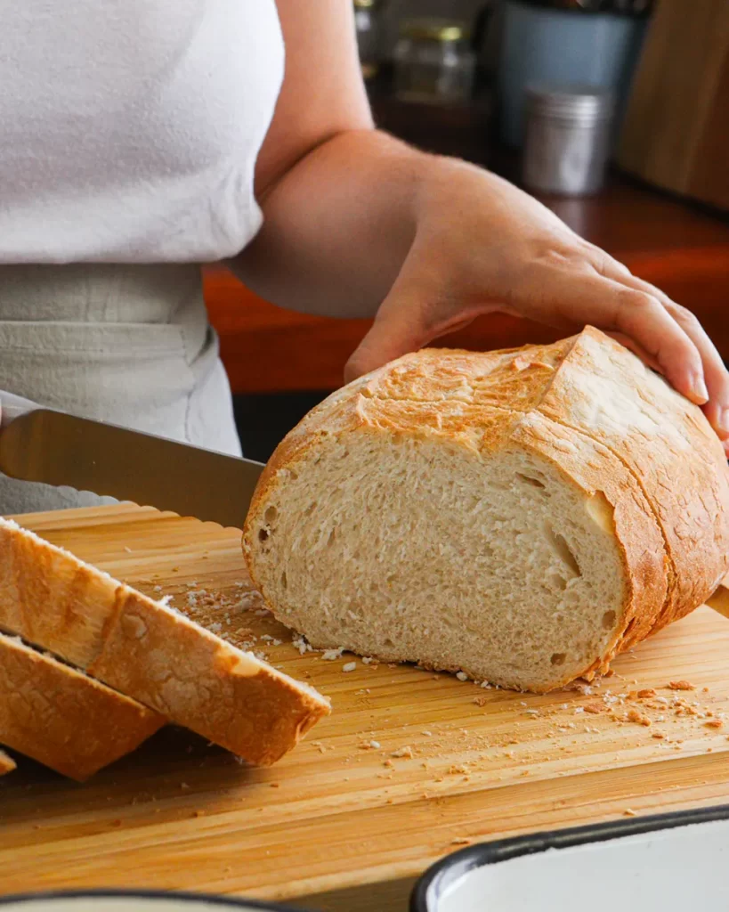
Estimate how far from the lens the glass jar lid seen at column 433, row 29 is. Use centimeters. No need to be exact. 178
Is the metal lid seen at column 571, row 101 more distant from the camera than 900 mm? yes
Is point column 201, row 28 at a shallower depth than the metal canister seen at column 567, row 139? yes
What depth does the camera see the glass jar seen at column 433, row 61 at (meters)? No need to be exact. 1.78
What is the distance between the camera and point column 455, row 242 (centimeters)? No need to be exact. 111
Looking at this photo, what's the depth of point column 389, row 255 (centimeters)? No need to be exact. 116
